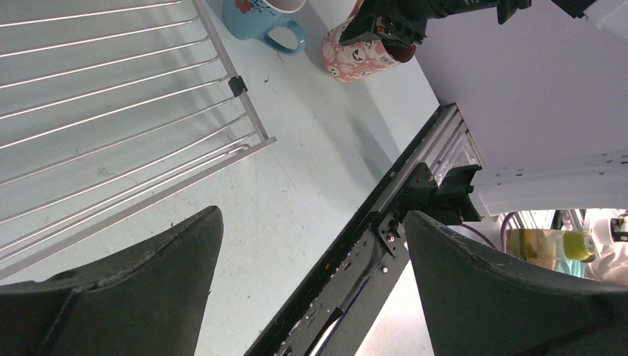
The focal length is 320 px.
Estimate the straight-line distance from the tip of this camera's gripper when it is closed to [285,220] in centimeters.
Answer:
30.7

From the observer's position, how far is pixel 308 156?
487 millimetres

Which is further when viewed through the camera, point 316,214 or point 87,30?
point 316,214

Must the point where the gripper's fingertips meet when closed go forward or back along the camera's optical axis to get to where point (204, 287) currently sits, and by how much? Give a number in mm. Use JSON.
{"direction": "back", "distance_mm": 23}

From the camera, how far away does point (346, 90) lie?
55.0cm

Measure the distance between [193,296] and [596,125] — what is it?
79.1 centimetres

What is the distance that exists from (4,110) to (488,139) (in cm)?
85.6

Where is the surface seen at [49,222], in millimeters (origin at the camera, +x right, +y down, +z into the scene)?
(-251, 41, 298)

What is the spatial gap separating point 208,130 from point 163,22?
0.453ft

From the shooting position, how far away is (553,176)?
397 mm

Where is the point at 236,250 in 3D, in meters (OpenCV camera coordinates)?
(-0.100, 0.090, 0.404)

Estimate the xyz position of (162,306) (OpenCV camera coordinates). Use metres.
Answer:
(-0.045, 0.037, 0.093)

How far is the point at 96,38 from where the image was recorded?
33.4 cm

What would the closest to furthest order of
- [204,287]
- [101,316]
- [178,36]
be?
[101,316] < [204,287] < [178,36]

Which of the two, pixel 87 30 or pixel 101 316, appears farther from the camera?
pixel 87 30

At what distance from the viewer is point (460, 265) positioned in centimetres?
9.1

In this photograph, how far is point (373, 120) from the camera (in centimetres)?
58.6

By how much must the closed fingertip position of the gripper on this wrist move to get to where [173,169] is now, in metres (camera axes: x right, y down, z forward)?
(-0.164, -0.029, 0.220)

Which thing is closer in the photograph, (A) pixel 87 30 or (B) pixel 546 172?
(A) pixel 87 30

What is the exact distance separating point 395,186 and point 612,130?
43.5 cm

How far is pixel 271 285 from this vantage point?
427mm

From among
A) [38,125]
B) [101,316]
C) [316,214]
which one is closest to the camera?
[101,316]

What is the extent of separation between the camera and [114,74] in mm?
343

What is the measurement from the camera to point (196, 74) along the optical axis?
397 mm

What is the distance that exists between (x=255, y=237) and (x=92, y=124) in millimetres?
222

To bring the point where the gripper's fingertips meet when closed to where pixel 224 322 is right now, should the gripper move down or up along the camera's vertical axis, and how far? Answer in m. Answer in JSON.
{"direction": "down", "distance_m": 0.156}

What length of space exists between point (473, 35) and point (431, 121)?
0.19 m
